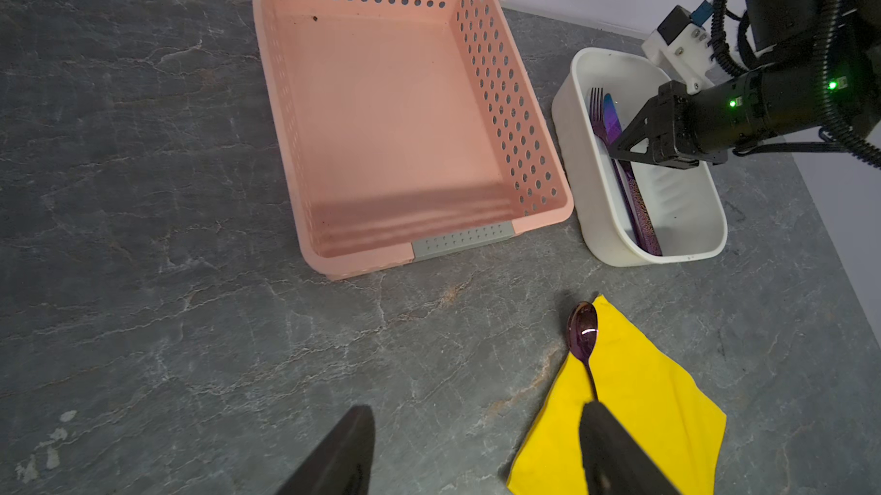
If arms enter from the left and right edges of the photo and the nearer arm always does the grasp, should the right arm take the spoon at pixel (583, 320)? yes
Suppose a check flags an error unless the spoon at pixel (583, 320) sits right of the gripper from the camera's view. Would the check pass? yes
